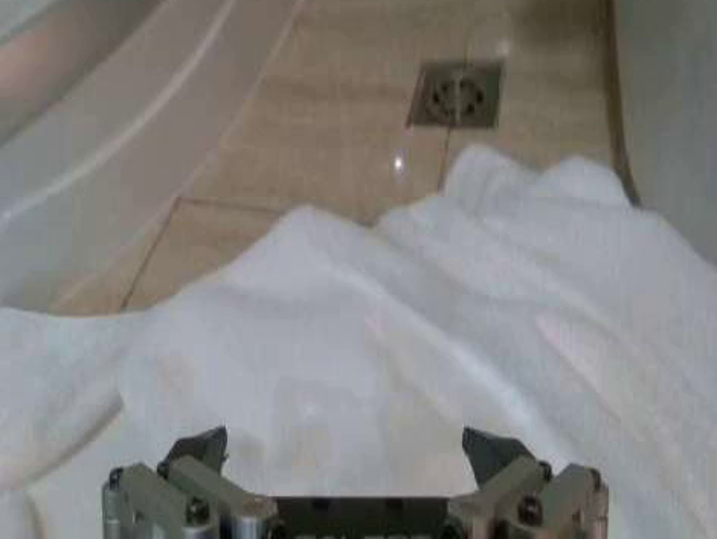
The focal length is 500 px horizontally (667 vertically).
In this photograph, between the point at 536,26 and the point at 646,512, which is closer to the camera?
the point at 646,512

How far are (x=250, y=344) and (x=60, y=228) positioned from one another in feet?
0.810

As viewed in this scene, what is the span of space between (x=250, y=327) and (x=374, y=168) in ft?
0.733

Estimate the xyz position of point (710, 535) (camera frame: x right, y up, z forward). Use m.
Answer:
(0.187, -0.106, 0.275)

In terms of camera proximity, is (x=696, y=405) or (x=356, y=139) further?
(x=356, y=139)

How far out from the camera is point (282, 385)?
1.197 feet

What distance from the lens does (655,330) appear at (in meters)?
0.335

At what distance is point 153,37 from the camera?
513mm

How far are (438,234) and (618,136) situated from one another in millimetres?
245

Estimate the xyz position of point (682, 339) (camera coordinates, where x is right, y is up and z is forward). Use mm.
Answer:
(207, -34, 331)

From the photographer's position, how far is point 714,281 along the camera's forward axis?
1.147ft

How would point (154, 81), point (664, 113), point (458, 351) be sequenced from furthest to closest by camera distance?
1. point (154, 81)
2. point (664, 113)
3. point (458, 351)

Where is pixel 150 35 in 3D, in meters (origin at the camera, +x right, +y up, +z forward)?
(-0.220, 0.185, 0.509)

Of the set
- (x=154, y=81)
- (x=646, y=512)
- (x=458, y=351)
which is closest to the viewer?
(x=646, y=512)

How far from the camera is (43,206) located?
46.4 cm

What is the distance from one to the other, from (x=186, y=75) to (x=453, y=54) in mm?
323

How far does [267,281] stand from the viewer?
0.421 metres

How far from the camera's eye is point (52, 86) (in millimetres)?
446

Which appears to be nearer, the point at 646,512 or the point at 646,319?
the point at 646,512

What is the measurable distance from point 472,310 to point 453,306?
0.013 meters

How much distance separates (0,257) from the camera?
0.454 meters

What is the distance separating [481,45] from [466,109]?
0.085m

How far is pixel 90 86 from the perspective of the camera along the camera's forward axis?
470mm
